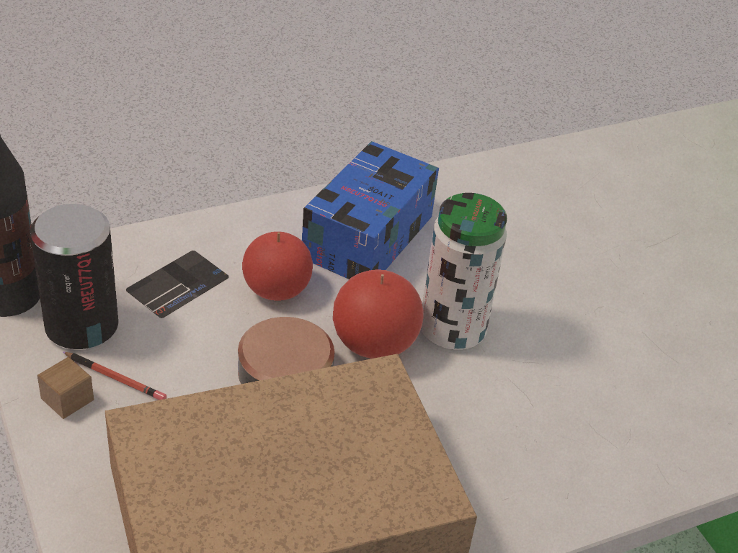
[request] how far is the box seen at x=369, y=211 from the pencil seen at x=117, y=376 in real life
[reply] approximately 28.6 centimetres
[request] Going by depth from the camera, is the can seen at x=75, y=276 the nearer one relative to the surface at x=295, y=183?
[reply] yes
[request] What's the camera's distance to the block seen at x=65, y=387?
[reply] approximately 98.1 centimetres
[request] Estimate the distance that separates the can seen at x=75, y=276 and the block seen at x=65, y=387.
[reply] approximately 9.4 centimetres
